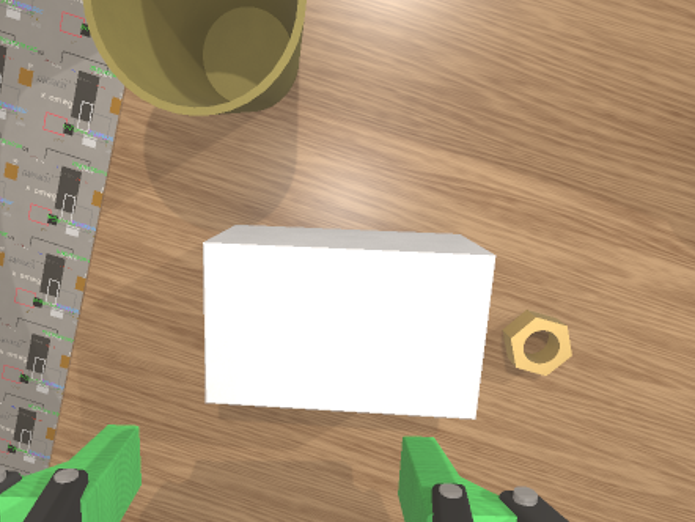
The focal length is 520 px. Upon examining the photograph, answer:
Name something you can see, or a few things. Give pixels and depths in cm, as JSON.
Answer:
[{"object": "nut", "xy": [546, 354], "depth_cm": 32.0}, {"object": "box", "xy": [346, 319], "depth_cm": 24.4}, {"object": "cup", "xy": [197, 11], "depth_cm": 26.9}]

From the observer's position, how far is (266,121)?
303mm

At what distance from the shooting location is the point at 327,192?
31.1 centimetres

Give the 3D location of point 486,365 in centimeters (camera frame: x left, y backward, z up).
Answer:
(-8.6, -33.0, -6.6)

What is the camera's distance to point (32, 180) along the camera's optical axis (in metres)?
1.001

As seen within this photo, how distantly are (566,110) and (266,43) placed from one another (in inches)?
6.65

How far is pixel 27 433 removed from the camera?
109.6cm

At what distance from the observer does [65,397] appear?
1.090 feet

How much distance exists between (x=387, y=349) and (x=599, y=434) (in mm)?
182

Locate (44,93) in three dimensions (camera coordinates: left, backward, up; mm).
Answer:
(572, -974, 315)

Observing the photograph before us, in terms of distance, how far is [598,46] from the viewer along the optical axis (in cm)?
29.9

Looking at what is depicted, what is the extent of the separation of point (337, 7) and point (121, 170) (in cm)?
15.3

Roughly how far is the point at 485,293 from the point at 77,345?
0.255 metres

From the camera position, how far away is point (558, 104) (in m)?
0.304

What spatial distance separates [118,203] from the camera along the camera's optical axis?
0.311 metres
